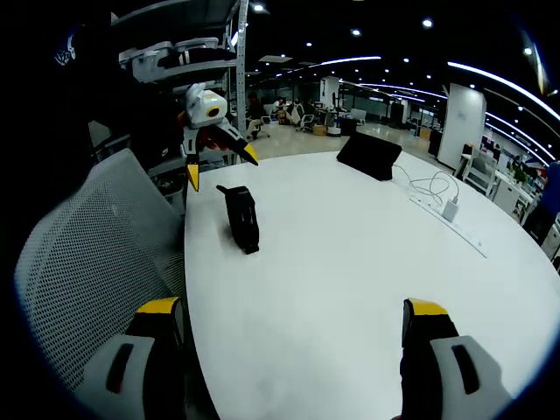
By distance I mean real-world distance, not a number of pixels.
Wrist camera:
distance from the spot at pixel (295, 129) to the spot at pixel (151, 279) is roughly 534.0 cm
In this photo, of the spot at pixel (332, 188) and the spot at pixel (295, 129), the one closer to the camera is the spot at pixel (332, 188).
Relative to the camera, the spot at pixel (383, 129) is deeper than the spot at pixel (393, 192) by 435.2 cm.
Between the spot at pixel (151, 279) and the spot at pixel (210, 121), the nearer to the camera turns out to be the spot at pixel (151, 279).
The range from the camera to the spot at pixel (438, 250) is 28.9 cm.
